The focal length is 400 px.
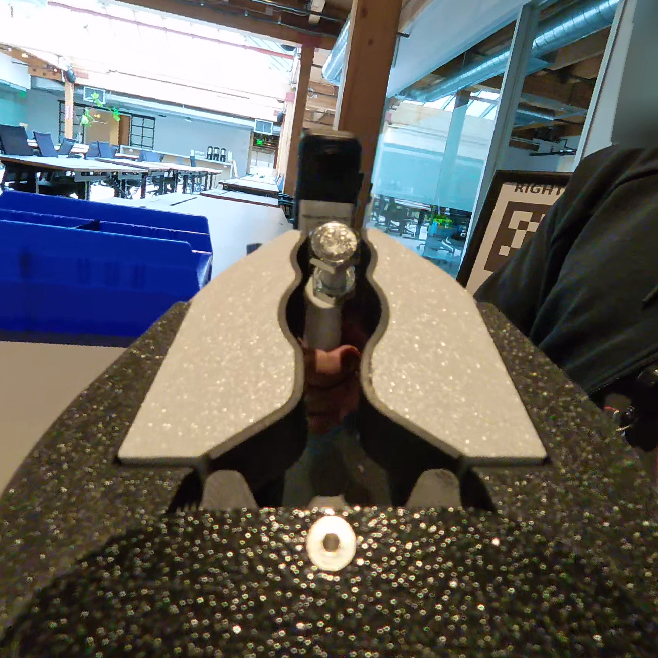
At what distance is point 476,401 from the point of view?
75 mm

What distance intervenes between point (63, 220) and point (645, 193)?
63.0 centimetres

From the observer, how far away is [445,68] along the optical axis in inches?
172.42

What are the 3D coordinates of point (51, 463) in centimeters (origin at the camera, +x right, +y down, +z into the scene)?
(-4.2, 2.0, 6.7)

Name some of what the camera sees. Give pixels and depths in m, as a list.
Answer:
- bolt (332, 241): 0.126 m

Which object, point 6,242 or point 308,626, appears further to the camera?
point 6,242

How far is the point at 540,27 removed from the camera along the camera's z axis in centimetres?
280.5

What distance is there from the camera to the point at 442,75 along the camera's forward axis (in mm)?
4480

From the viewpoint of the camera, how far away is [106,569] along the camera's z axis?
0.173 feet

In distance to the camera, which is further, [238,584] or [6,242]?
[6,242]

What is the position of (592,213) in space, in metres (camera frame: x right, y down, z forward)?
(0.233, -0.105, 0.339)

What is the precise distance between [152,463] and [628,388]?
10.79 inches

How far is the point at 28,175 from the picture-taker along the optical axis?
3639mm

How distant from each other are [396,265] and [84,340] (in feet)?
1.208

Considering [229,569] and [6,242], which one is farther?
[6,242]

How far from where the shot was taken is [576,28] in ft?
8.552

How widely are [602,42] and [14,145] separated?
558.1 centimetres

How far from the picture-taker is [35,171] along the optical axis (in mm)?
3597
